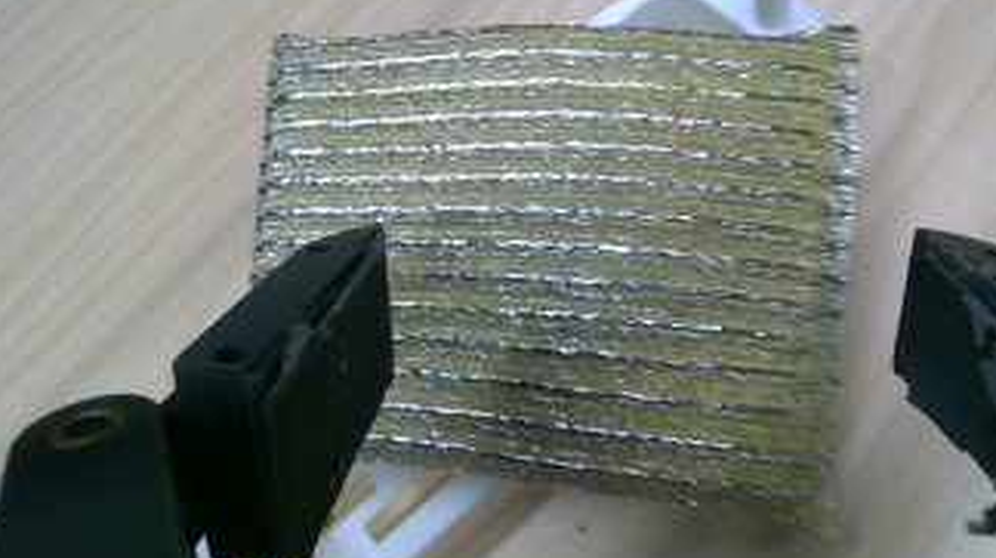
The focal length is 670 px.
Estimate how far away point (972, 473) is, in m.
0.13
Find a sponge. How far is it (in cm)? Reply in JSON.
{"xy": [565, 245], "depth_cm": 12.1}
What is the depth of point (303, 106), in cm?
13.5
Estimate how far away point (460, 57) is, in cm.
12.9
